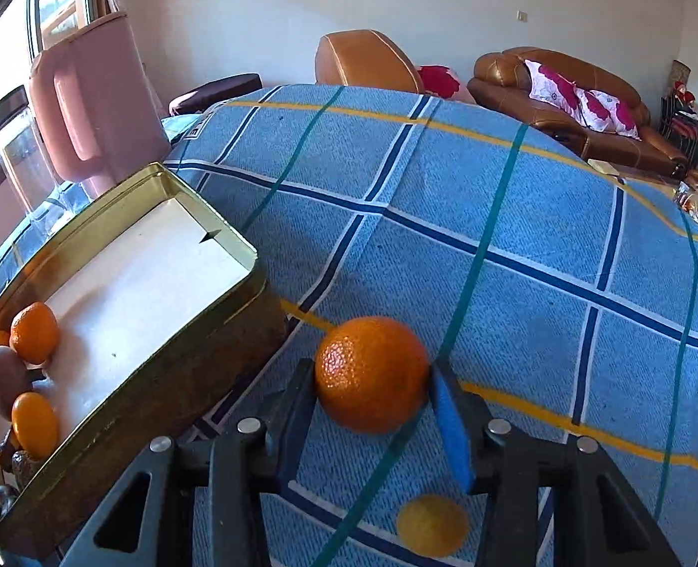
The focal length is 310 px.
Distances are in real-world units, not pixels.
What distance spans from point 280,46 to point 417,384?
7.946 feet

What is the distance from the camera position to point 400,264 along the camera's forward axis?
6.63 inches

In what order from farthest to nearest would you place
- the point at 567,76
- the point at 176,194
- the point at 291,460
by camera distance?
the point at 567,76 → the point at 176,194 → the point at 291,460

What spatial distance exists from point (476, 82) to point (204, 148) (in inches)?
91.60

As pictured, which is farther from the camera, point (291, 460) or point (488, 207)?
point (488, 207)

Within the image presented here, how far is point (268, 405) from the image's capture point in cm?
9.0

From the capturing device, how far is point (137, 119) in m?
0.26

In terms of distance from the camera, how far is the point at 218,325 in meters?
0.12

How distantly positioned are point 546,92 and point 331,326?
7.320 ft

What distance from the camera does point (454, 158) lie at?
182 millimetres

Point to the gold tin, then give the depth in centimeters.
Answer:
[168, 324], 15.7 centimeters

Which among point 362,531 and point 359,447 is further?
point 359,447

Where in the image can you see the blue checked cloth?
[543,223]

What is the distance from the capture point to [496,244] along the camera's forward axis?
163 mm

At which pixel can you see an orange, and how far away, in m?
(371, 374), 0.102 m

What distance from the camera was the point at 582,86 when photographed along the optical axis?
1.53m

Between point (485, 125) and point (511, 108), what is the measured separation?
1.88 metres

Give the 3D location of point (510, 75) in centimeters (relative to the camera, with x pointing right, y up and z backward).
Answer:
(109.8, 148.1, -157.4)

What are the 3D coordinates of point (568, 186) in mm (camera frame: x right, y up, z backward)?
(133, 61, -146)

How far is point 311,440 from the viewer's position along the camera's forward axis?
0.12 meters

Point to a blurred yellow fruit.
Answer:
(433, 526)
